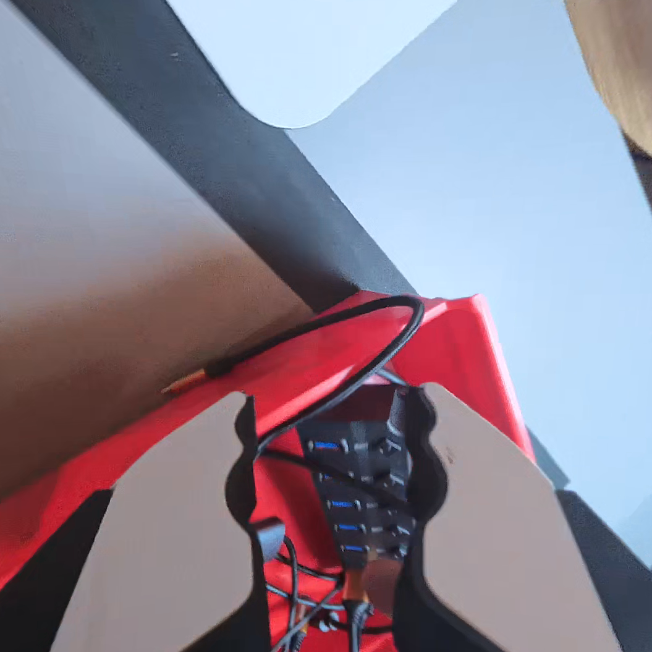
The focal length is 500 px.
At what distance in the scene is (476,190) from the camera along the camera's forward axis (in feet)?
0.943

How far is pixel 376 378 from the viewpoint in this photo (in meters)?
0.202

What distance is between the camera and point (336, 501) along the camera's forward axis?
8.91 inches

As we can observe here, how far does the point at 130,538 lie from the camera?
0.253 feet

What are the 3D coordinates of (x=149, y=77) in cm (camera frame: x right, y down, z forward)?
(-7.1, -9.6, 23.0)

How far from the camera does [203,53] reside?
0.765 ft

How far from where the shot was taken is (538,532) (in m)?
0.077

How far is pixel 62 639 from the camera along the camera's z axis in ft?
0.196

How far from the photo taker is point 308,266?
26.8cm

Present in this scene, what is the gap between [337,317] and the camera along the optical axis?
22.9cm

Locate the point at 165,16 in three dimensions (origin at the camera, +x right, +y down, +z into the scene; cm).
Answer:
(-6.2, -11.7, 22.8)

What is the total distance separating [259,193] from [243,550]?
203 mm

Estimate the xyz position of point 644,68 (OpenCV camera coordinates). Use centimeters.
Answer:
(7.0, -5.4, 12.1)
